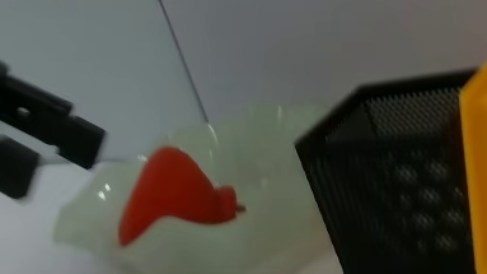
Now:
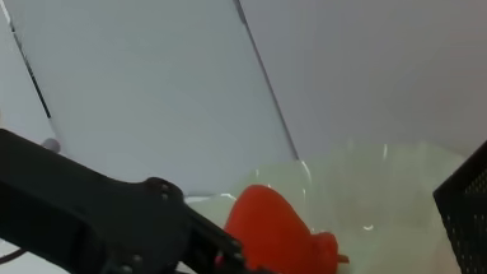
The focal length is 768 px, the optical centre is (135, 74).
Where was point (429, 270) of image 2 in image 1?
[309, 214]
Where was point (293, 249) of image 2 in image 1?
[194, 200]
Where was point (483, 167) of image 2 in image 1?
[341, 120]
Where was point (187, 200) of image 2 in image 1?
[109, 165]
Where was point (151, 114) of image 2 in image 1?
[75, 84]
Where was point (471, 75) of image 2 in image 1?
[351, 45]
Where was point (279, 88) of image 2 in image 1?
[190, 59]
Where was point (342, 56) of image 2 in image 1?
[244, 29]
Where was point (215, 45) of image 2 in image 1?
[132, 19]
